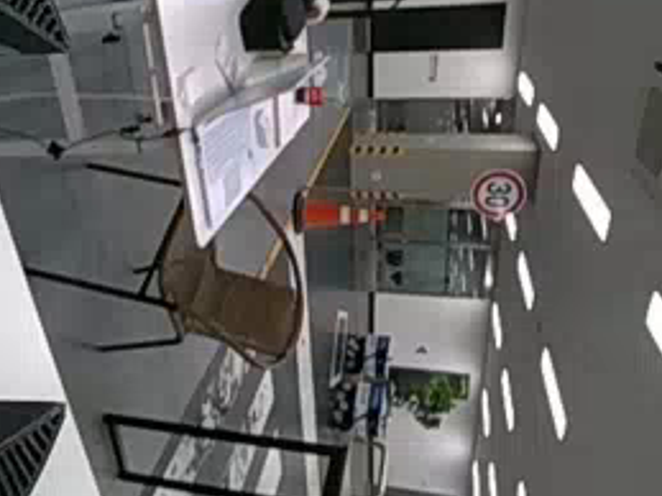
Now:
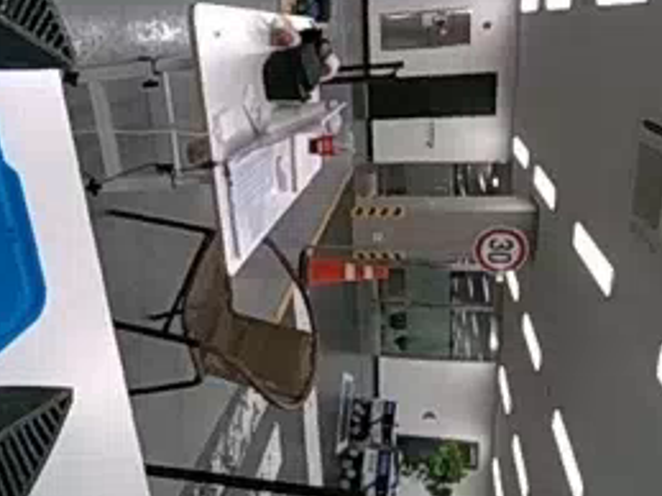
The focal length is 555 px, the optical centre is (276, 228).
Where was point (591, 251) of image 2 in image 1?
[590, 195]
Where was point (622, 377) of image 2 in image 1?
[612, 321]
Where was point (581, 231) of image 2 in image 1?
[582, 173]
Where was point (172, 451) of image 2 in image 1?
[159, 403]
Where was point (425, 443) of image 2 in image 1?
[417, 374]
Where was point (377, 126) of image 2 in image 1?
[378, 60]
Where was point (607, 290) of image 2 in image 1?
[602, 234]
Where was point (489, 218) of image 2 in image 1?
[489, 158]
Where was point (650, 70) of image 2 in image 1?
out of view
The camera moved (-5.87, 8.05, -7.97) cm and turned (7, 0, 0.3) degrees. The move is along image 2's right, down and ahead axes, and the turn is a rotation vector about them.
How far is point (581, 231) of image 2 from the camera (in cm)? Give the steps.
Match in image 1: (582, 173)
Lens distortion: small
With the camera's turn undone = (582, 173) rotated by (-7, 0, -0.3) degrees = (580, 239)
Disparity in y = 239 − 231 = 8 px, too small to triangulate
Depth by eye ≈ 555.2 cm
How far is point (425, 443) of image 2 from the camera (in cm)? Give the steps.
Match in image 1: (417, 374)
Lens distortion: small
With the camera's turn undone = (417, 374) rotated by (-7, 0, -0.3) degrees = (424, 449)
Disparity in y = 449 − 443 = 6 px, too small to triangulate
Depth by eye ≈ 947.6 cm
